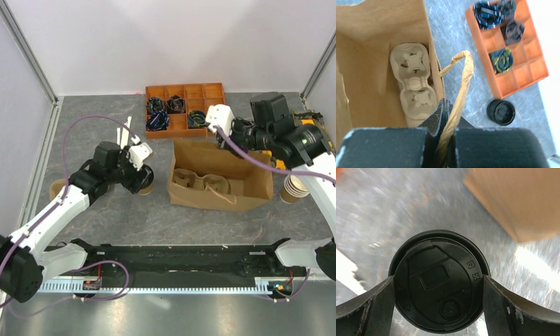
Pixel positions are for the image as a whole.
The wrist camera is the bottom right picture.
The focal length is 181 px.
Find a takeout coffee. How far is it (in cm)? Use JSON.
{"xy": [438, 281], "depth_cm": 14.2}
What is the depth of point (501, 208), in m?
0.277
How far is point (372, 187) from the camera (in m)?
0.295
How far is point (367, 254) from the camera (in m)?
0.293
